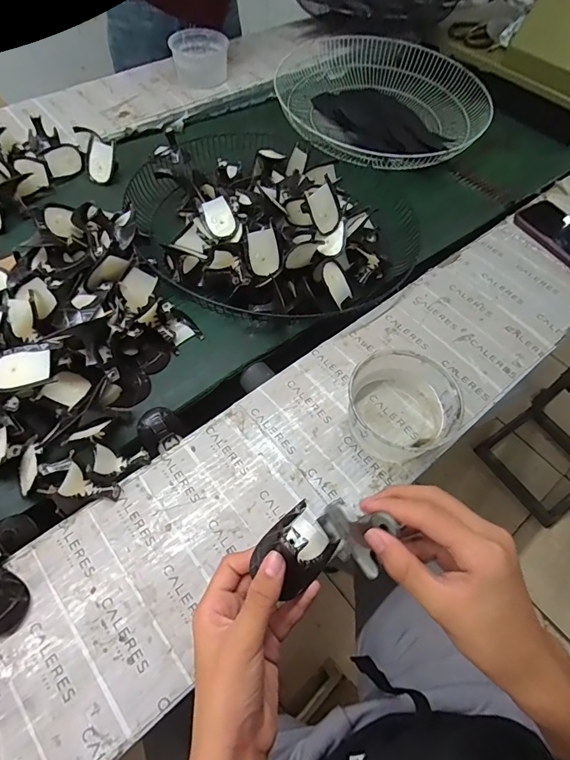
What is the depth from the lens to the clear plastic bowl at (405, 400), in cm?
46.6
